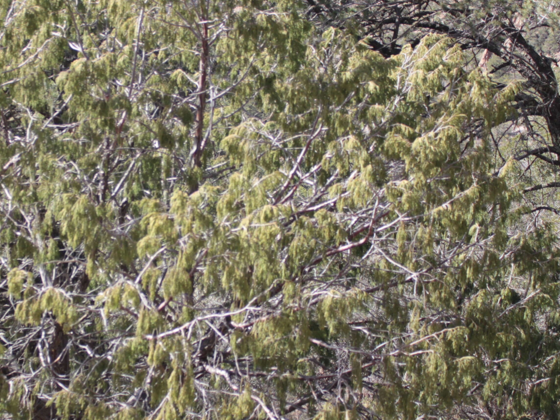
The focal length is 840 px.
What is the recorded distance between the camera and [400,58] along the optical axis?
18.1 ft

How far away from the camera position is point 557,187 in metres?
8.72

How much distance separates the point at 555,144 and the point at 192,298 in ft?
19.6

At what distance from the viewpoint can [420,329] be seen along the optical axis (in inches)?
167

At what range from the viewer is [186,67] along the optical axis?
17.3 ft

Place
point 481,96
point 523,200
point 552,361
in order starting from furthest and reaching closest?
point 552,361, point 523,200, point 481,96

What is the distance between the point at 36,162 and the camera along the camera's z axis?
13.3 ft

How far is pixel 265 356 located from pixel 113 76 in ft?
5.70

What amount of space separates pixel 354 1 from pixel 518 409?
13.4 ft

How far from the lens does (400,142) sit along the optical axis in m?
4.10

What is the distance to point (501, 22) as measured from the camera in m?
7.40

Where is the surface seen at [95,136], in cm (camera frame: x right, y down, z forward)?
(-99, -40, 448)

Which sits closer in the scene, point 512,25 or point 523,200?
point 523,200

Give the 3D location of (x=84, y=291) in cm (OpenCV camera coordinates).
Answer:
(-117, 49, 493)

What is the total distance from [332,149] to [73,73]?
1320 millimetres

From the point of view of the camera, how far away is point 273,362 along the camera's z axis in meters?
4.13

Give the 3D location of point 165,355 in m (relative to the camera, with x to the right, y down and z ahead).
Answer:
(-0.51, 0.64, 3.67)

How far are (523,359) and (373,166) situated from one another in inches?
99.1

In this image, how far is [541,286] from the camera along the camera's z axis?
4.81 metres

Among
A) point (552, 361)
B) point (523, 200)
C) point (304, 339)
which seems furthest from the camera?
point (552, 361)

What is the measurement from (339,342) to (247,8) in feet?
6.21

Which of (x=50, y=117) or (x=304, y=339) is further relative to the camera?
(x=50, y=117)

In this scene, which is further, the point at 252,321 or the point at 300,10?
the point at 300,10
